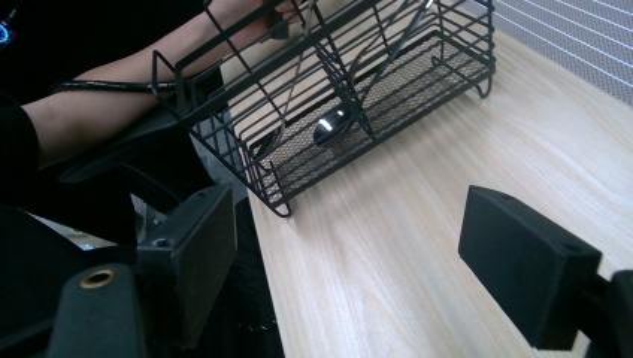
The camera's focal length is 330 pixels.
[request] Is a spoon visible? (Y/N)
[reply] Y
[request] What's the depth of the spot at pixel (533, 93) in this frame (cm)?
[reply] In this image, the depth of the spot at pixel (533, 93) is roughly 24.5 cm.
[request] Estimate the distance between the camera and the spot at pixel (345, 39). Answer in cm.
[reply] From the look of it, the spot at pixel (345, 39) is 39.5 cm from the camera.
